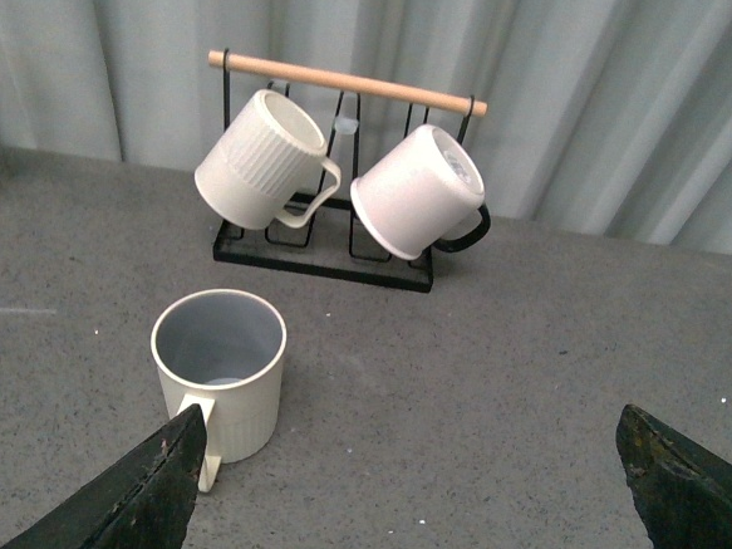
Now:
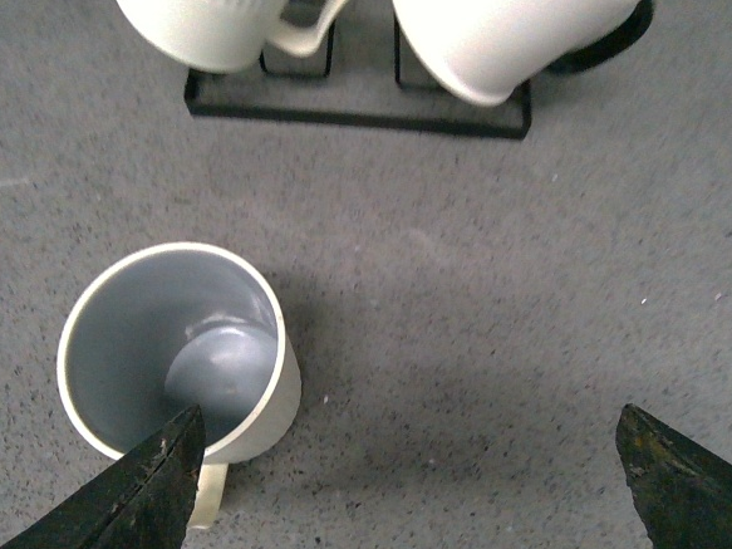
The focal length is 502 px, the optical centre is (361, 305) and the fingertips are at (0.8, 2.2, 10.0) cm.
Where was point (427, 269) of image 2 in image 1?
[366, 357]
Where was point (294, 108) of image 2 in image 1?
[283, 260]
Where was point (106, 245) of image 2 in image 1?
[145, 326]
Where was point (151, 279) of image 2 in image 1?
[196, 317]
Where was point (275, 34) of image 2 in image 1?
[280, 215]
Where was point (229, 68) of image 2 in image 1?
[251, 227]
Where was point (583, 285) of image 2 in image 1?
[469, 374]
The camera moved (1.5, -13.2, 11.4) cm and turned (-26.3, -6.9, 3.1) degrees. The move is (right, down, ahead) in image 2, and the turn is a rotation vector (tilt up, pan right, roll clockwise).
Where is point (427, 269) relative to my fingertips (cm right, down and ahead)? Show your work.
In image 1: (366, 357)
Lens distortion: small
Without the rotation = (366, 357) rotated by (26.3, 6.9, -3.1) degrees = (426, 115)
Disparity in y = 115 − 269 = -154 px
Pixels from centre = 115 − 305 = -190 px
Depth = (focal length × move down − pixels from centre × move ahead) ÷ disparity = (502 × (-13.2) − (-190) × 11.4) ÷ (-154) = (-6626.4 − (-2166)) ÷ (-154) = -4460.4 ÷ (-154) = 29.0 cm
Right of the camera = (x − centre x) × depth ÷ focal length = (427 − 361) × 29.0 ÷ 502 = 3.8 cm
Down from the camera = (y − centre y) × depth ÷ focal length = (269 − 305) × 29.0 ÷ 502 = -2.1 cm
Offset = (right, down, depth) − fingertips = (3.8, -2.1, 29.0) − (0.8, 2.2, 10.0) = (3.0, -4.3, 19.0) cm
Is that point where the fingertips would close? no
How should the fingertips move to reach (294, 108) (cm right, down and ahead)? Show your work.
In image 1: (283, 260)
Lens distortion: small
Without the rotation = (283, 260) rotated by (26.3, 6.9, -3.1) degrees = (328, 4)
Disparity in y = 4 − 108 = -104 px
Pixels from centre = 4 − 305 = -301 px
Depth = (focal length × move down − pixels from centre × move ahead) ÷ disparity = (502 × (-13.2) − (-301) × 11.4) ÷ (-104) = (-6626.4 − (-3431.4)) ÷ (-104) = -3195 ÷ (-104) = 30.7 cm
Right of the camera = (x − centre x) × depth ÷ focal length = (294 − 361) × 30.7 ÷ 502 = -4.1 cm
Down from the camera = (y − centre y) × depth ÷ focal length = (108 − 305) × 30.7 ÷ 502 = -12.0 cm
Offset = (right, down, depth) − fingertips = (-4.1, -12.0, 30.7) − (0.8, 2.2, 10.0) = (-4.9, -14.2, 20.7) cm
Is that point where the fingertips would close? no
